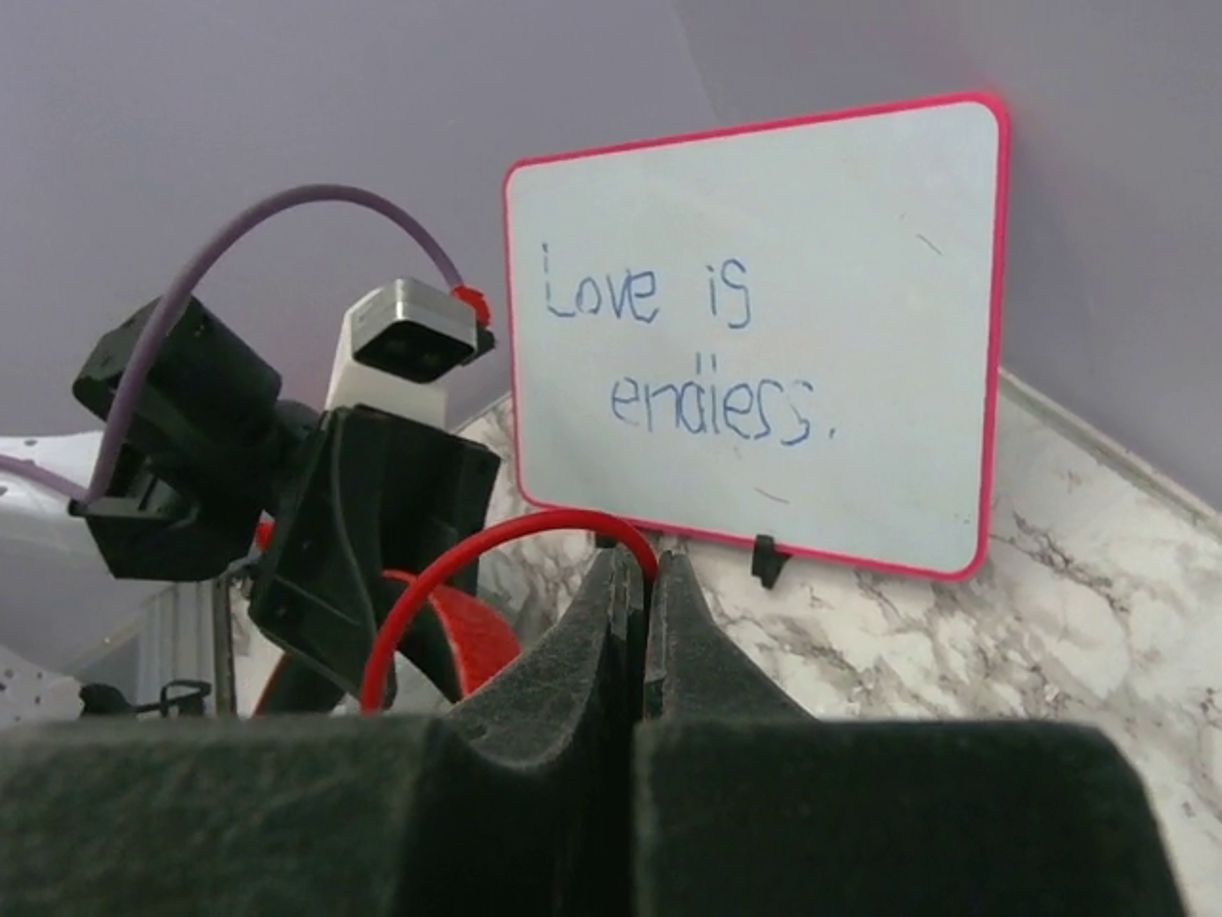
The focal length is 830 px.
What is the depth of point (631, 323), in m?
0.655
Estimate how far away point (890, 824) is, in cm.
3.1
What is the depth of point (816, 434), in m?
0.578
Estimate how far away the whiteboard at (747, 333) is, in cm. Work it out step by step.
Actual size ≈ 29.6 cm
Edges: (738, 541), (757, 125)
Size in pixels = √((757 − 738)² + (541 − 125)²) = 416 px
Distance = focal length × actual size / size in pixels = 830 × 29.6 / 416 = 59.1 cm
